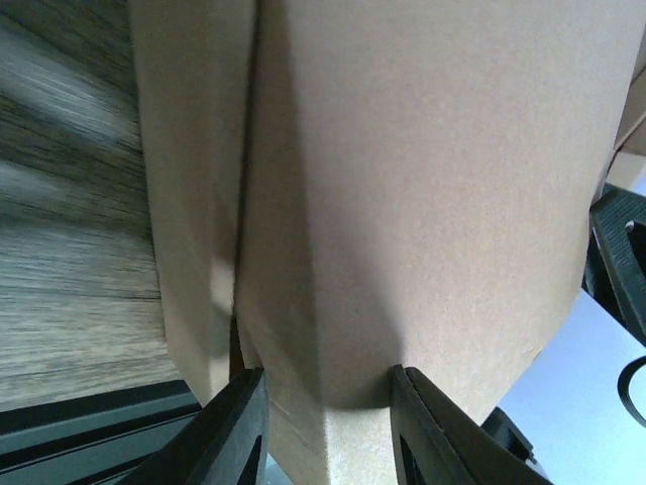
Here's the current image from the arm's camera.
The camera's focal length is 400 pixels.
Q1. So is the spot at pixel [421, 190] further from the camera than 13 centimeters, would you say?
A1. No.

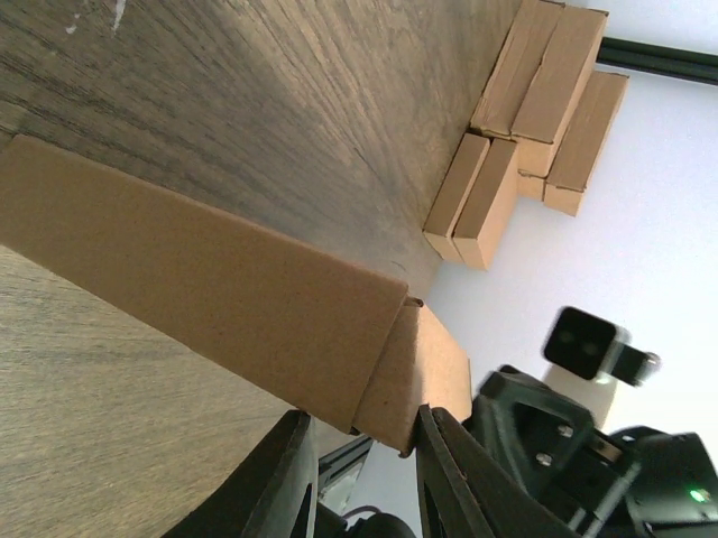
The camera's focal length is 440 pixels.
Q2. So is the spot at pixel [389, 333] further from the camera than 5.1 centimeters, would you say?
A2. Yes.

